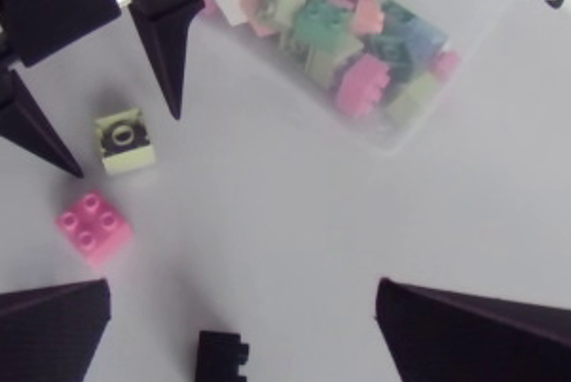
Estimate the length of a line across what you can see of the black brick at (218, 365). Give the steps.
Actual size ≈ 2.1 cm
Edge pixels: (196, 364), (242, 367)
Apparent size = √((242 - 196)² + (367 - 364)²) = 46 px
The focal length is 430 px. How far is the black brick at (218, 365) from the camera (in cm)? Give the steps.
Distance from the camera = focal length · actual size / apparent size = 430 · 2.1 / 46 = 19.6 cm
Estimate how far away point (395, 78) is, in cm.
23.2
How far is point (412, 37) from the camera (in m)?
0.20
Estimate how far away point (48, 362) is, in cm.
7.7
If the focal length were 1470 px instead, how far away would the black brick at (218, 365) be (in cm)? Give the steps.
Distance from the camera = focal length · actual size / apparent size = 1470 · 2.1 / 46 = 67.1 cm
